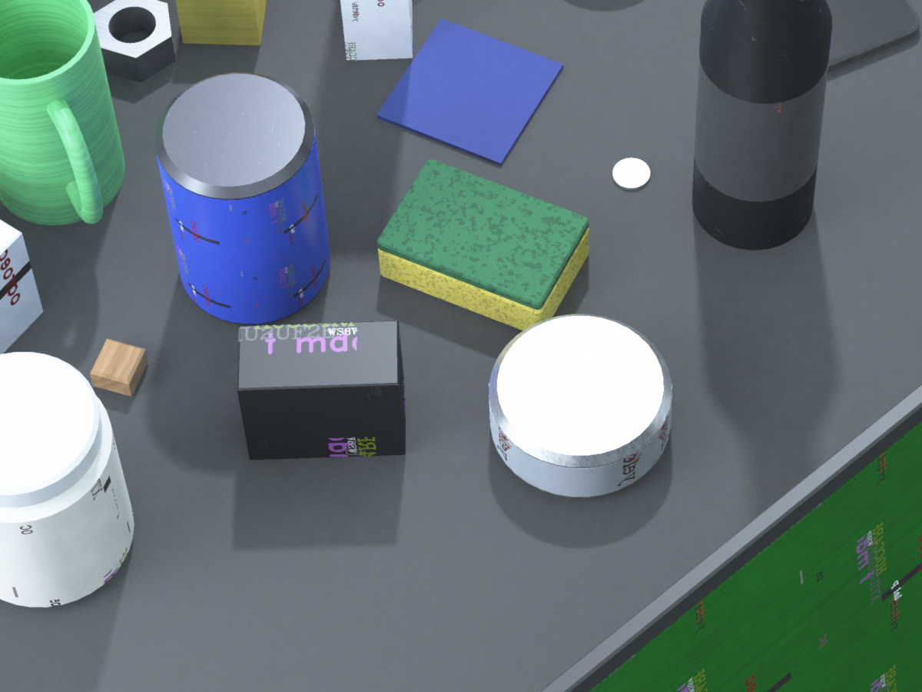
distance camera the nut seen at (x=140, y=53)
Roughly is fine. -> 5 ft
Could you estimate how far the box seen at (x=322, y=390) is from the camera? Roughly is fine. -> 4 ft
depth from camera for the spot at (x=694, y=66)
Roughly is fine. -> 5 ft
Give me the range from the camera to the sponge seen at (x=483, y=246). Roughly is fine. -> 5 ft
ok so the coin seen at (x=631, y=174) and the spot at (x=78, y=461), which one is further away from the camera in this shot -> The coin seen at (x=631, y=174)
Range to the spot at (x=754, y=597)? Roughly is fine. -> 4 ft
